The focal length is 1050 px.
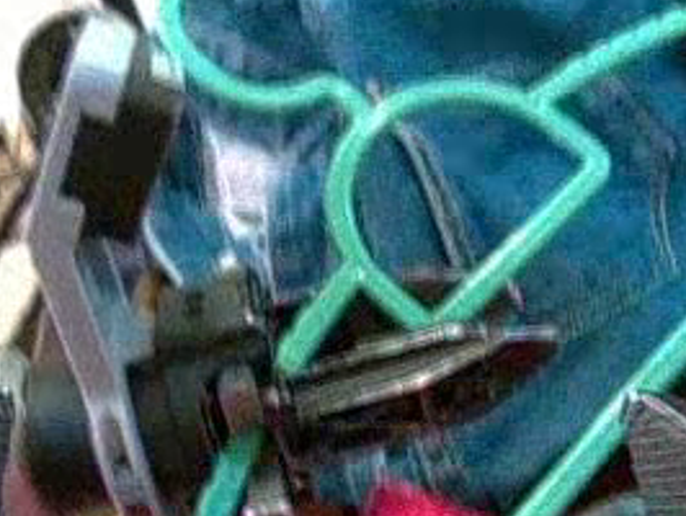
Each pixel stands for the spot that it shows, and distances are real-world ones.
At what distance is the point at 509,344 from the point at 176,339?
0.085 meters

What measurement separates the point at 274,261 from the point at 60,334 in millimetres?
156

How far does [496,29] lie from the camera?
1.377 ft

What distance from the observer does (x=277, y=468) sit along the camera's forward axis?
0.873 ft

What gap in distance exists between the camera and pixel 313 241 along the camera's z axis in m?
0.400

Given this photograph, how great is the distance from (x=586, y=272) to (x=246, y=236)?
5.10 inches

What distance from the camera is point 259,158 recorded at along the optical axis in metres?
0.423

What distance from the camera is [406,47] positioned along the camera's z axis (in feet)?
1.345

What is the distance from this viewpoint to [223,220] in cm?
42.8

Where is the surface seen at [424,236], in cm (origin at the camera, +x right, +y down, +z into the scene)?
(2.8, -0.7, 38.2)

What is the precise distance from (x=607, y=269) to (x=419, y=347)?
0.151 metres

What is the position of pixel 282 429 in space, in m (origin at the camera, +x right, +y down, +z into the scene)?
(-0.015, 0.043, 0.262)

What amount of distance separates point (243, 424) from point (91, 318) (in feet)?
0.152

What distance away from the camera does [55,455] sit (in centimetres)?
25.4

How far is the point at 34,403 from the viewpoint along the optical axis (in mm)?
256

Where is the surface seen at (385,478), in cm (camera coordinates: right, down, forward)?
(1.4, 7.5, 36.0)

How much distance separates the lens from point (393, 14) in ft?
1.341

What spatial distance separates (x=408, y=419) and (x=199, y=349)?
0.182 ft
